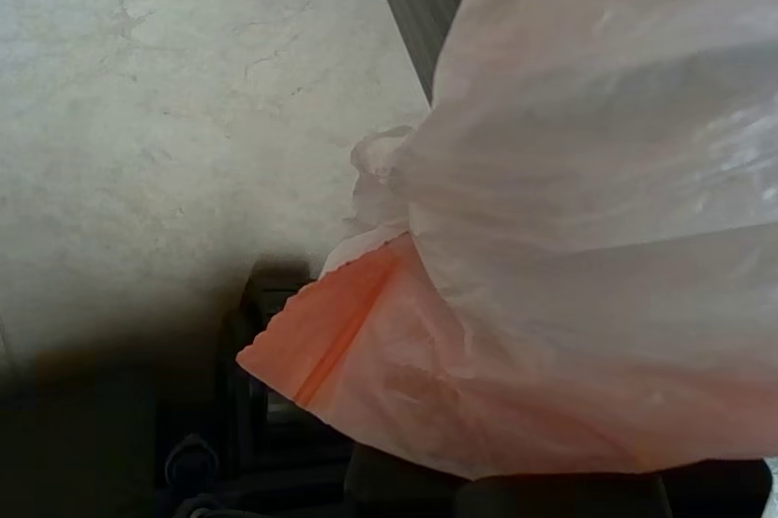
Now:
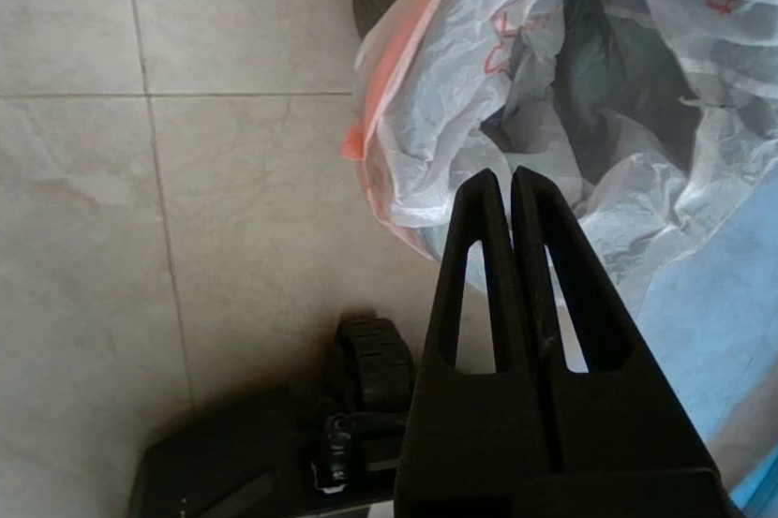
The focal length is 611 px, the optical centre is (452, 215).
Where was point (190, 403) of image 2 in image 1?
[9, 359]
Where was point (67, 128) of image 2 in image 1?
out of view
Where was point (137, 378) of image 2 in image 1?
out of view
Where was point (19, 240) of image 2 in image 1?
out of view
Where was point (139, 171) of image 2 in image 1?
out of view
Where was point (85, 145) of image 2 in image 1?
out of view
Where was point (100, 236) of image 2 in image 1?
out of view
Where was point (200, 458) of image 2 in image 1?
out of view
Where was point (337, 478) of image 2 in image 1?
out of view
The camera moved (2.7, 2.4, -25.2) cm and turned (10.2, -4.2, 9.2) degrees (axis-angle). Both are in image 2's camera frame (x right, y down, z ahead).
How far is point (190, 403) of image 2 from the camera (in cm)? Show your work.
Match in image 1: (9, 359)
Lens distortion: small
With the camera's turn undone = (9, 359) rotated by (-10.2, 4.2, -9.2) degrees = (84, 538)
Shift in y = 538 − 403 = 135 px
Pixels from centre = 538 − 215 = 323 px
Depth = (focal length × move down − pixels from centre × move ahead) ÷ shift = (611 × 2.4 − 323 × (-25.2)) ÷ 135 = (1466.4 − (-8139.6)) ÷ 135 = 9606 ÷ 135 = 71.2 cm
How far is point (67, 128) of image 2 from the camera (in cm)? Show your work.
Match in image 1: out of view, so can't triangulate
Depth by eye ≈ 50.8 cm
